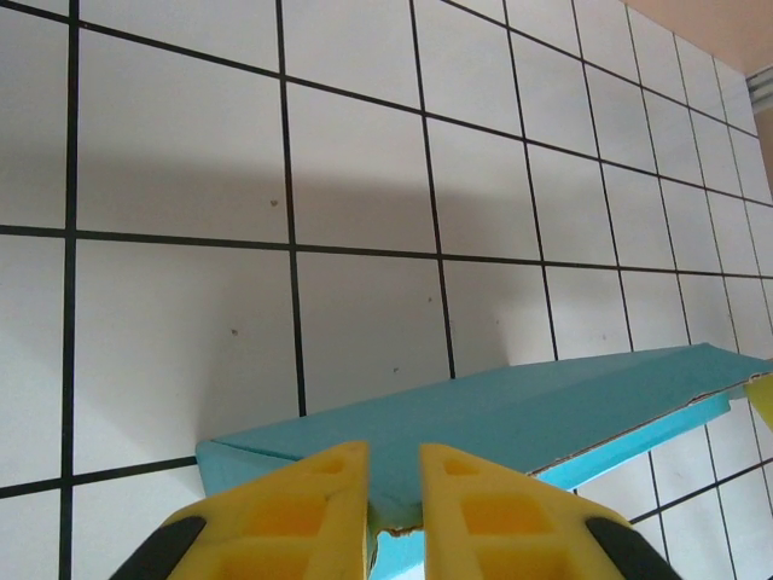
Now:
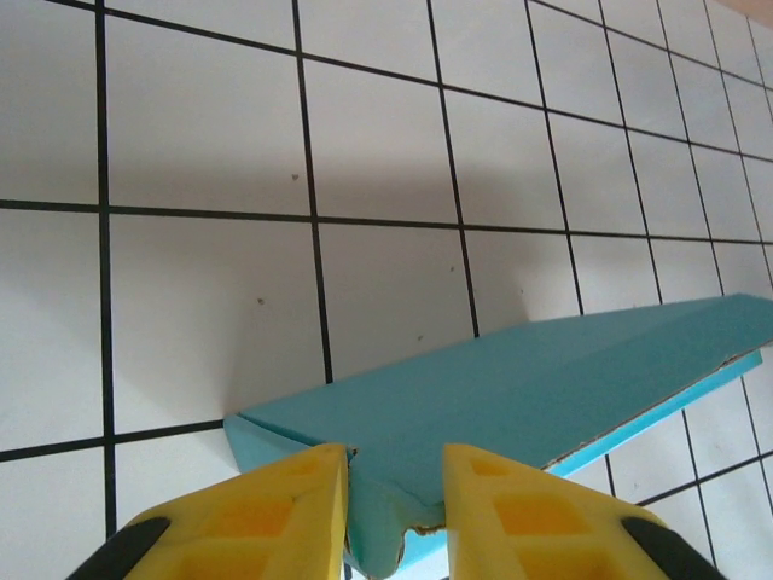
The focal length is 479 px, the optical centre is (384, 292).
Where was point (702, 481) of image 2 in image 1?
[663, 509]
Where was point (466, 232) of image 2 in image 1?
[445, 262]
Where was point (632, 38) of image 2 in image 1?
[608, 72]
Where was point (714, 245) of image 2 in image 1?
[679, 277]
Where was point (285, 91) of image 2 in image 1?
[267, 114]
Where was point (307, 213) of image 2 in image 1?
[285, 240]
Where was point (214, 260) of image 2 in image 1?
[187, 289]
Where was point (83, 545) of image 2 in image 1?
out of view
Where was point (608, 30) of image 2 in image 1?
[585, 64]
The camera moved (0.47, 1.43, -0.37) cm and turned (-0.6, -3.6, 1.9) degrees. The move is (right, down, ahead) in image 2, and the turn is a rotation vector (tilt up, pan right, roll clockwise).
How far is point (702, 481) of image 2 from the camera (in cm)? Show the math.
In image 1: (663, 509)
Lens distortion: small
With the camera's turn undone = (663, 509) rotated by (0.6, 3.6, -1.9) degrees = (711, 501)
Shift in y = 501 - 481 = 20 px
Pixels from centre = 501 - 292 = 209 px
Depth = (focal length * move down - pixels from centre * move ahead) / shift = (479 * 1.43 - 209 * (-0.37)) / 20 = (684.97 - (-77.33)) / 20 = 762.3 / 20 = 38.1 cm
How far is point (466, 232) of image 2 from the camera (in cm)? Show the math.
In image 1: (445, 262)
Lens distortion: small
With the camera's turn undone = (445, 262) rotated by (0.6, 3.6, -1.9) degrees = (475, 254)
Shift in y = 254 - 232 = 22 px
Pixels from centre = 254 - 292 = -38 px
Depth = (focal length * move down - pixels from centre * move ahead) / shift = (479 * 1.43 - (-38) * (-0.37)) / 22 = (684.97 - 14.06) / 22 = 670.91 / 22 = 30.5 cm
